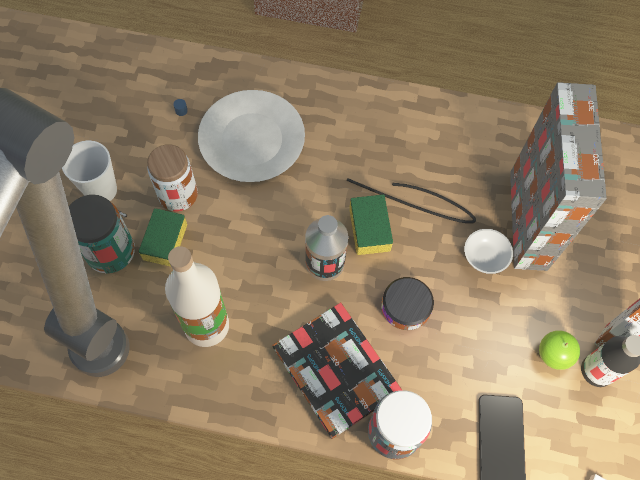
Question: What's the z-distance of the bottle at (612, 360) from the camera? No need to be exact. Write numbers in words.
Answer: Four feet

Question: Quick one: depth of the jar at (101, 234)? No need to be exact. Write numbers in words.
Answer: Four feet

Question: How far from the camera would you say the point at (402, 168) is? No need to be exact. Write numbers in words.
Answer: Five feet

